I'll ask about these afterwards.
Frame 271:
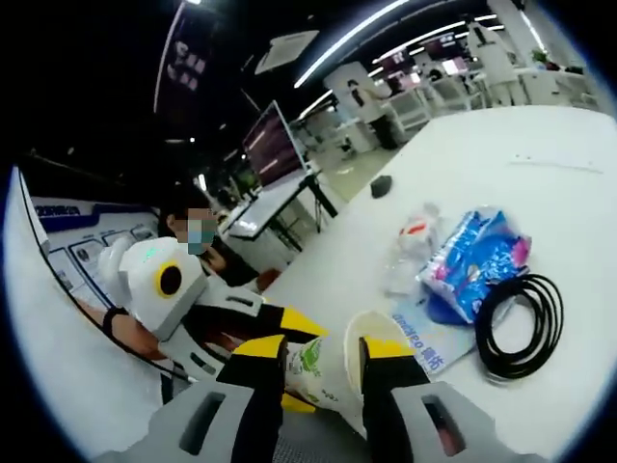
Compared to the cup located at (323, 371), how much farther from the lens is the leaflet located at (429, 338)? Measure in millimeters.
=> ~93 millimetres
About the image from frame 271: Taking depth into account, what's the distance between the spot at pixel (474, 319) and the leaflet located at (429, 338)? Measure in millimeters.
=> ~57 millimetres
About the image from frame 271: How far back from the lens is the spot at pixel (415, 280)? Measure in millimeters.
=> ~274 millimetres
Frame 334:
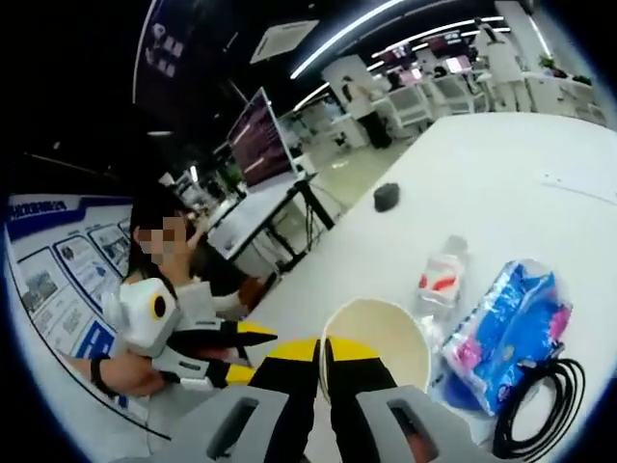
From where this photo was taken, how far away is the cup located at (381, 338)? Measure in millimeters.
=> ~111 millimetres
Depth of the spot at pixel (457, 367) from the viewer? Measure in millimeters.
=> ~129 millimetres
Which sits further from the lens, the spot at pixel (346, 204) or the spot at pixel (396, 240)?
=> The spot at pixel (346, 204)
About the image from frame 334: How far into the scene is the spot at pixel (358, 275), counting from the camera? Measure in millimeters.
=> ~347 millimetres
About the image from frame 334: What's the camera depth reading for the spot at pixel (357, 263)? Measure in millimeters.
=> ~371 millimetres
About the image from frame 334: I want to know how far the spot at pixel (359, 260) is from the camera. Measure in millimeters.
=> ~374 millimetres
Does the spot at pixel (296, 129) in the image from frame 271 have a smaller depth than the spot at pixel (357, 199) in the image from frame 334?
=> No
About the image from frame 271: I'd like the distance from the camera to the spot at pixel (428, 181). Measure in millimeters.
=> ~448 millimetres
